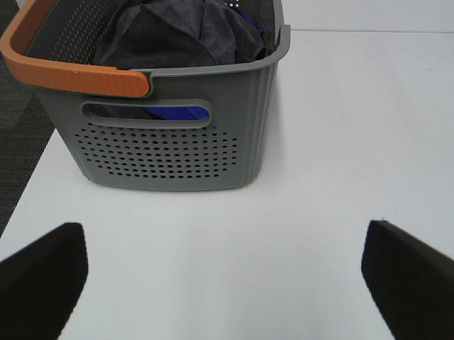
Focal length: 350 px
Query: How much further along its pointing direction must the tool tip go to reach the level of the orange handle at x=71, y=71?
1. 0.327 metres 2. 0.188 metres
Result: 2
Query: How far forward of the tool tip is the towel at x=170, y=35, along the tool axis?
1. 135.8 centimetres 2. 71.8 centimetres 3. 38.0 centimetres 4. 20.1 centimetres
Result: 3
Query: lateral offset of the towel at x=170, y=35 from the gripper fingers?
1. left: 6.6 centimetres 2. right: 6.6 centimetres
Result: 1
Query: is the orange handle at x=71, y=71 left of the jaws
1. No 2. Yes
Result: 2
